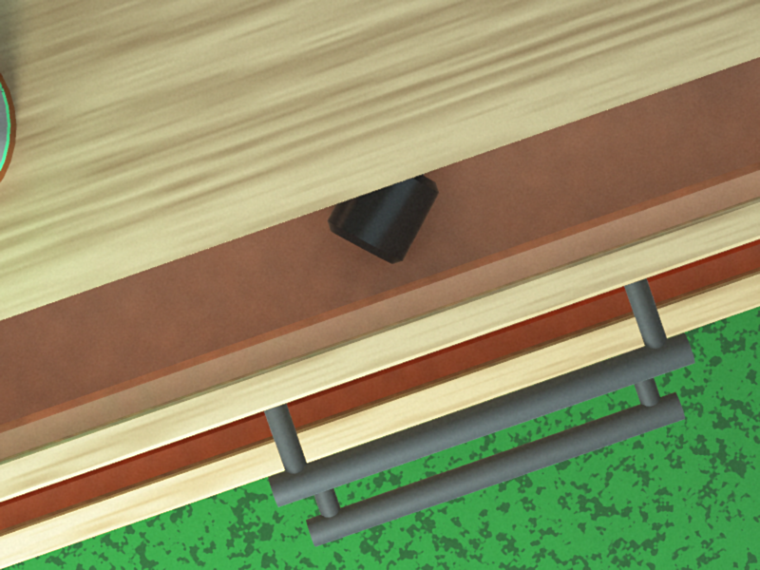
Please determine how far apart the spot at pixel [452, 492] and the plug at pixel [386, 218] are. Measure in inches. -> 5.6 inches.
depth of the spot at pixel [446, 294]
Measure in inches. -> 34.1 inches.
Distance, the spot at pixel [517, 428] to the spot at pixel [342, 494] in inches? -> 3.3 inches.
